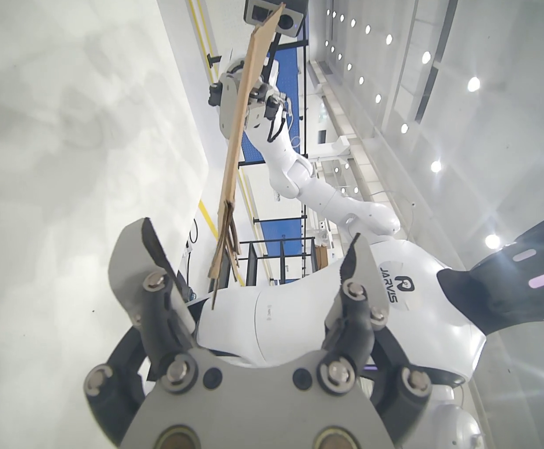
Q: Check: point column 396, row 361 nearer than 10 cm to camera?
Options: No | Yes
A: Yes
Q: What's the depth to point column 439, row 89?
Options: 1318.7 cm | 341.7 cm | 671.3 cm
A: 341.7 cm
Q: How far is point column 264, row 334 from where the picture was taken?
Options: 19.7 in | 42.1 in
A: 19.7 in
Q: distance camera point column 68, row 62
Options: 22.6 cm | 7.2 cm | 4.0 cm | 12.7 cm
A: 22.6 cm
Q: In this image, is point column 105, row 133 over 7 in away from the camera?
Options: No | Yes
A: Yes
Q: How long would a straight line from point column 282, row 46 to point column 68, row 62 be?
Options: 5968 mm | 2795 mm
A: 2795 mm
